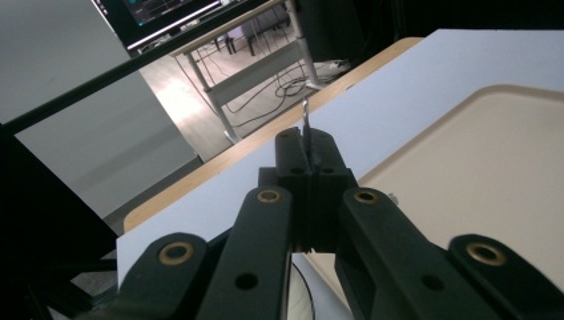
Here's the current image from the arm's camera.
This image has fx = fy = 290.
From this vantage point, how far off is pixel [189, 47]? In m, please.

The depth is 1.336 m.

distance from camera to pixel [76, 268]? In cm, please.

It's about 126.9 cm away.

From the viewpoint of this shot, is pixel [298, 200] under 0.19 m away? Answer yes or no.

Yes

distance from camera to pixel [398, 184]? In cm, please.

Roughly 35.4 cm from the viewpoint.

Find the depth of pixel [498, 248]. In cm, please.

The camera is 6.1 cm from pixel [498, 248].

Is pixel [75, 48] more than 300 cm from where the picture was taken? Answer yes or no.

No

